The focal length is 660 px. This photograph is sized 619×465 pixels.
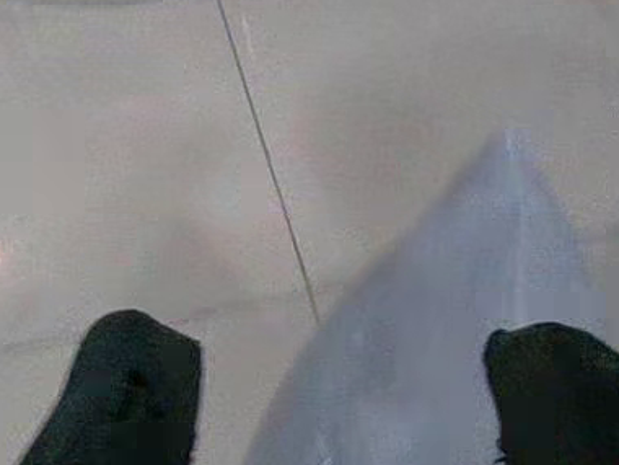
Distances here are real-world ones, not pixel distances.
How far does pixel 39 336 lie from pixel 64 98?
1.098ft

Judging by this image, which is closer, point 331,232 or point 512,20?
point 331,232

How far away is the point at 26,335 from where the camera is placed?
64.7cm

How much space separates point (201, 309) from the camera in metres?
0.67

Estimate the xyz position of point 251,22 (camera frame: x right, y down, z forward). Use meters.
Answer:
(-0.079, -0.285, 0.931)

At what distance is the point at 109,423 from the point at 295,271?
63.0cm

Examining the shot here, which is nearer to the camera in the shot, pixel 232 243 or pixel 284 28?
pixel 232 243

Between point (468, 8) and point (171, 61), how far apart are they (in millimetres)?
416

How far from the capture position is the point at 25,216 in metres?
0.74

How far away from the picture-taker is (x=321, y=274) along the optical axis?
0.70m

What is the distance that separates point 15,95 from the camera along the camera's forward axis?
84.2 centimetres

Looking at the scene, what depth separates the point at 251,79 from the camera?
869mm

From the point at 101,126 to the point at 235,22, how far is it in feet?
0.81

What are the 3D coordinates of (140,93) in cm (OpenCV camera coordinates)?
(-21.3, -17.4, 84.9)

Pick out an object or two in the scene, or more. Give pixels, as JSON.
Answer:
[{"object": "grey fabric", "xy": [424, 439]}]

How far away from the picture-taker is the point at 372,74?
0.88 metres

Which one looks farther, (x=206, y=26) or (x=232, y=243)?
(x=206, y=26)

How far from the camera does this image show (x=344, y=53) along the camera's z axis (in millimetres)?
897
